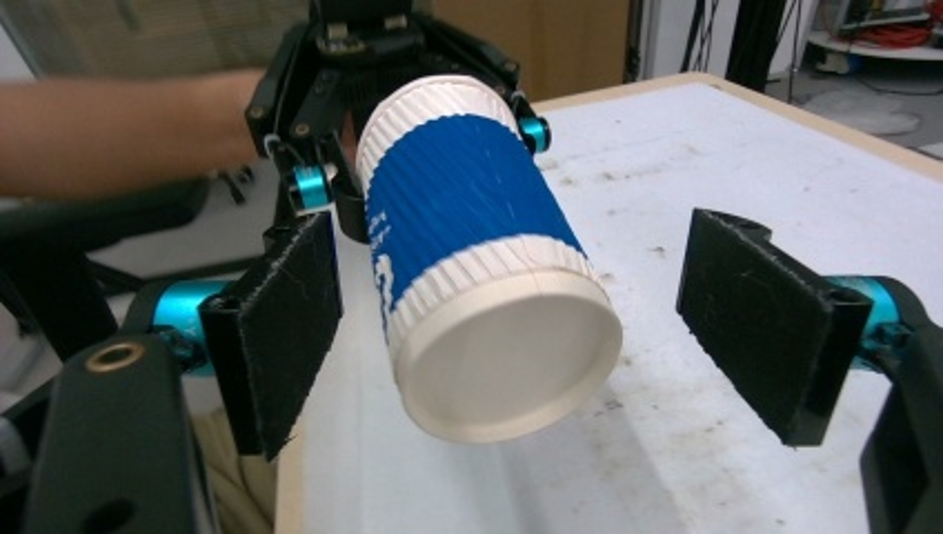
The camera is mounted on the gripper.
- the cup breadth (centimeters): 5
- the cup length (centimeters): 11
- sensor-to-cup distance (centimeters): 11
